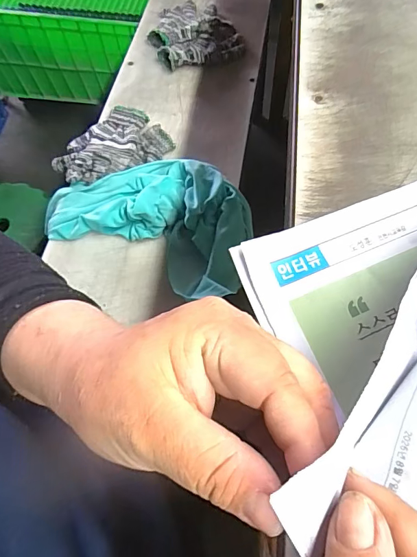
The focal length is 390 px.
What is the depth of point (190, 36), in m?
0.916
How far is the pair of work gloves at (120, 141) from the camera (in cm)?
75.1
